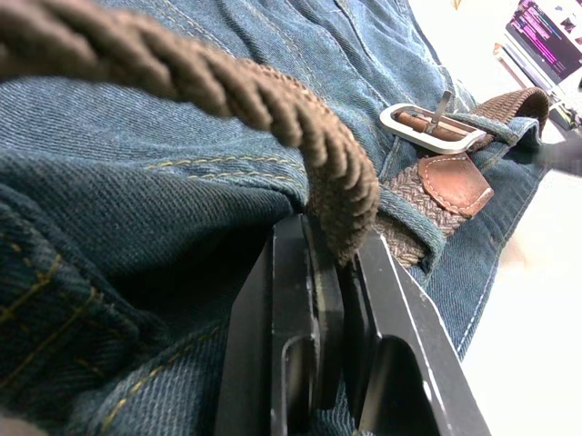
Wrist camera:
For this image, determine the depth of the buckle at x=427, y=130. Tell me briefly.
0.165 metres, roughly.

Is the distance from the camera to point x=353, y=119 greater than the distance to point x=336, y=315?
Yes.

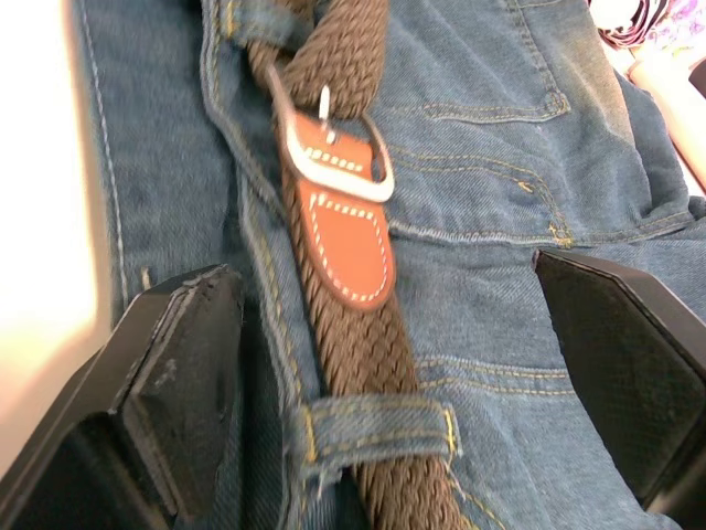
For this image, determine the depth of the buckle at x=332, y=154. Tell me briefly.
0.131 metres, roughly.

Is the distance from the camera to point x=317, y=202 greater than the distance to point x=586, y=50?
No.

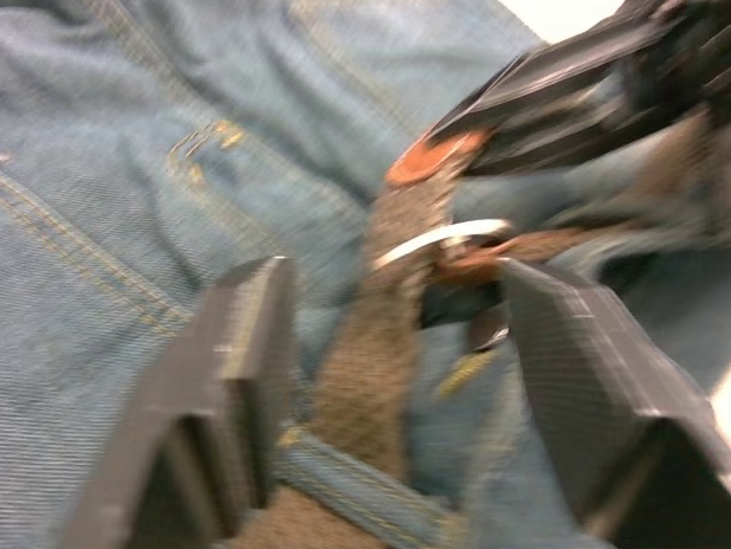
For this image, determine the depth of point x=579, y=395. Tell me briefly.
0.068 metres, roughly.

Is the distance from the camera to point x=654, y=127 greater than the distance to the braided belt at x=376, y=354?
Yes.

